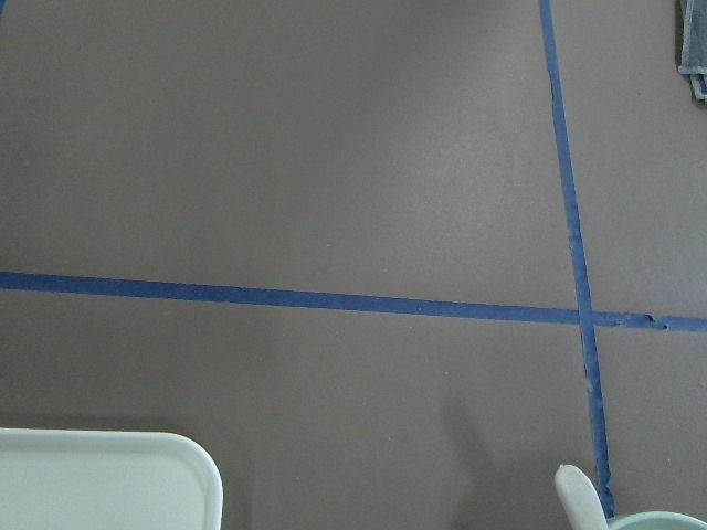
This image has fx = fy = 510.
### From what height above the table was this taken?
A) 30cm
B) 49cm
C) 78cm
A

